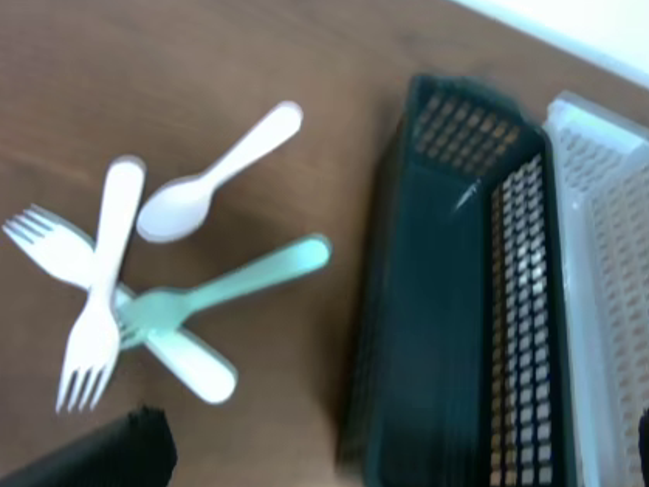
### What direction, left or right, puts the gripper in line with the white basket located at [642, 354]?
Right.

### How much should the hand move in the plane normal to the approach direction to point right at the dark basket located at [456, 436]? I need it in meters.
0.040 meters to the right / 0.195 meters down.

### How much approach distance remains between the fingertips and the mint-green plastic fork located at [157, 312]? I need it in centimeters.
~17.7 centimeters.

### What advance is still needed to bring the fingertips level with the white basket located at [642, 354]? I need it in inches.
~9.9 inches.

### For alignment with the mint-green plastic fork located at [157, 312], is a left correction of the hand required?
Yes.

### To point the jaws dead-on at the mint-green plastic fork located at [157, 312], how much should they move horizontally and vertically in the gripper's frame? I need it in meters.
0.140 meters to the left / 0.086 meters down.

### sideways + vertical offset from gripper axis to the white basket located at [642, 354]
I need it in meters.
0.193 meters to the right / 0.172 meters down.

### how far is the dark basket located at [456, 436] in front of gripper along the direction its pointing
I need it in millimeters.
~189 millimeters.

